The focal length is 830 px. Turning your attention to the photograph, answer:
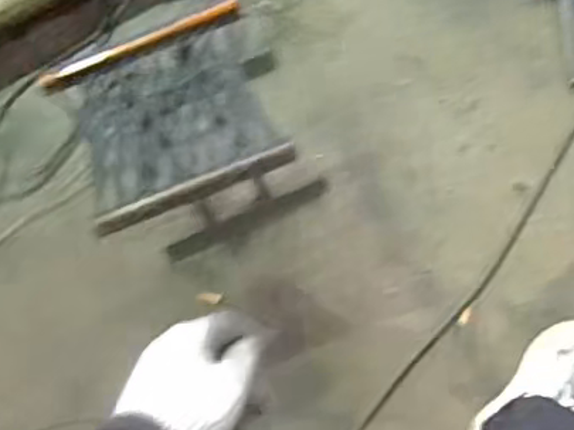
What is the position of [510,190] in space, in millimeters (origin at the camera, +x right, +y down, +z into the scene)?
(379, -40, 1369)

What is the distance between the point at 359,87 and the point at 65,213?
1.739ft

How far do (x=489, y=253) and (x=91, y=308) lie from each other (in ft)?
2.172

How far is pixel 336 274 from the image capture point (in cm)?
140.1

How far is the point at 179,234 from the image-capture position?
55.37 inches

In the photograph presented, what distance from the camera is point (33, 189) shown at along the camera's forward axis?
143.6 centimetres

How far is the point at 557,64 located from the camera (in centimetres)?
137.7

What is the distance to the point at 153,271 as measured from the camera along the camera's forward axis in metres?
1.405

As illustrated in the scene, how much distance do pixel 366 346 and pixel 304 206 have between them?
255mm

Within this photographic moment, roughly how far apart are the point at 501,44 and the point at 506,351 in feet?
1.696

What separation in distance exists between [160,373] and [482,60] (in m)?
0.994

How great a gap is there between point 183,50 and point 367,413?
0.644m

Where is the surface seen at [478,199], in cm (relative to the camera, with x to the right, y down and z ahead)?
(32.1, -2.6, 136.3)

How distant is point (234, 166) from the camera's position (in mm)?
1120

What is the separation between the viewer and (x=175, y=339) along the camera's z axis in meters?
0.573

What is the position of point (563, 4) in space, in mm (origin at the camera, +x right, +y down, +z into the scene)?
(484, -367, 1386)

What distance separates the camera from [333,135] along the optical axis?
1.392 m

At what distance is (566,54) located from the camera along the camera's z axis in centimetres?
137.8
